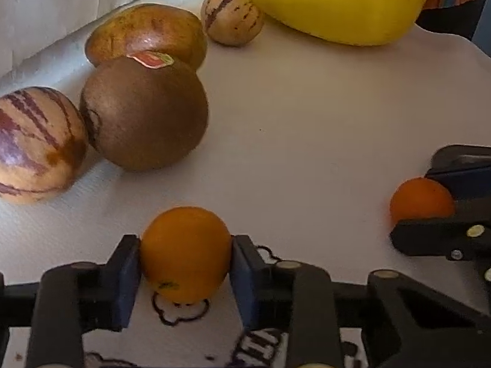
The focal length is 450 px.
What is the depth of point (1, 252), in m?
0.16
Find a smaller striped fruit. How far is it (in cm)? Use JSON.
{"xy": [232, 15], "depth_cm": 31.1}
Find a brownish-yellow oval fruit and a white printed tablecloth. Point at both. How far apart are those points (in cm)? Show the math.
Brownish-yellow oval fruit: pixel (146, 35), depth: about 24.0 cm
White printed tablecloth: pixel (331, 113), depth: about 27.8 cm
Offset in the image plane: about 12.3 cm
Depth offset = 27.8 - 24.0 = 3.8 cm
Straight-line distance = sqrt(offset in the image plane^2 + depth offset^2) = sqrt(12.3^2 + 3.8^2) = 12.9 cm
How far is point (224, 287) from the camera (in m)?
0.17
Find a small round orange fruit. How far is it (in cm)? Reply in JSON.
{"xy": [185, 254], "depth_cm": 13.4}
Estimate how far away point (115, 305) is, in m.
0.10
